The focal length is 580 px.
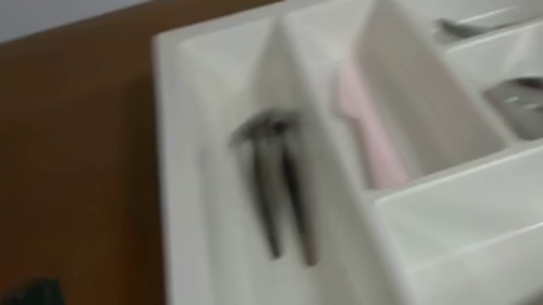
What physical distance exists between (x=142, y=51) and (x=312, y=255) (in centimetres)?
29.4

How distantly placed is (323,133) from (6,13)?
1.341 ft

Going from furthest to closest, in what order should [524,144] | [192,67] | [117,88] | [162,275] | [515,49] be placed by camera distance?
[117,88], [192,67], [515,49], [162,275], [524,144]

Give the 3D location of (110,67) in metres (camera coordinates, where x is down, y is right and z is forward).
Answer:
(-0.075, -0.138, 0.522)

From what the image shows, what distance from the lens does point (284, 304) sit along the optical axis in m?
0.300

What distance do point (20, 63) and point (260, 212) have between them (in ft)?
1.079

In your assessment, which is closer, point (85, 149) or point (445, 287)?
point (445, 287)

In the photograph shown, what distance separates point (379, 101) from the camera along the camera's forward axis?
40.4 cm

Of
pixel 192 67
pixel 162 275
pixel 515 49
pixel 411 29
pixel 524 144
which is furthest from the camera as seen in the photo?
pixel 192 67

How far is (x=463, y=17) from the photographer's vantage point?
0.445 meters

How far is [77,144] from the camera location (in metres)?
0.447

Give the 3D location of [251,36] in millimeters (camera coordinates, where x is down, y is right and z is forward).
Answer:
(-86, -14, 432)

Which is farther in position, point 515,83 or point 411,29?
point 411,29

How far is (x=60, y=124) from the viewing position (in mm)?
473

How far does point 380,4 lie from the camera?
1.398ft

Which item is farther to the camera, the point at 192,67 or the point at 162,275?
the point at 192,67

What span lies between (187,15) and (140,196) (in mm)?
239

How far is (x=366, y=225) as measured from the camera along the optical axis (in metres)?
0.269

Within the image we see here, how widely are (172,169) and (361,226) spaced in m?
0.108

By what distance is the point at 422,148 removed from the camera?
1.182ft

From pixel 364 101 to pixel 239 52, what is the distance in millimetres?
103

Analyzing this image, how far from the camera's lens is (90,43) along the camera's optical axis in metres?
0.565

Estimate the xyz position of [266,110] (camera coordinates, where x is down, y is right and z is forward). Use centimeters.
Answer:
(-3.1, -0.3, 42.1)
